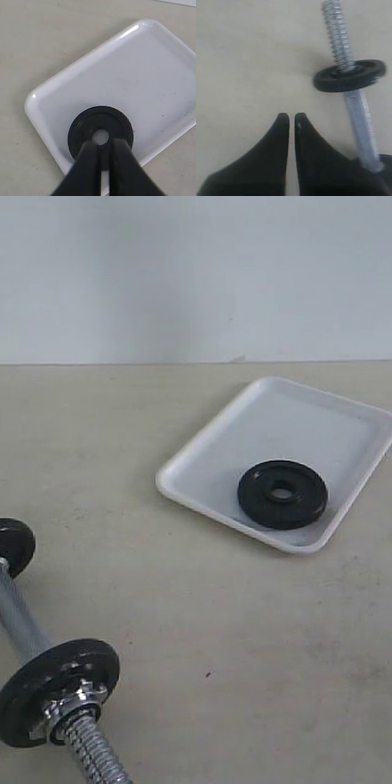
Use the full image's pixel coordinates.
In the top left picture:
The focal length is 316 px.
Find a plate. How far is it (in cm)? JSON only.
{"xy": [92, 120], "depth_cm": 46.6}
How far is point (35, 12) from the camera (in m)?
0.623
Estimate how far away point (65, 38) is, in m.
0.577
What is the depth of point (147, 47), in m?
0.536
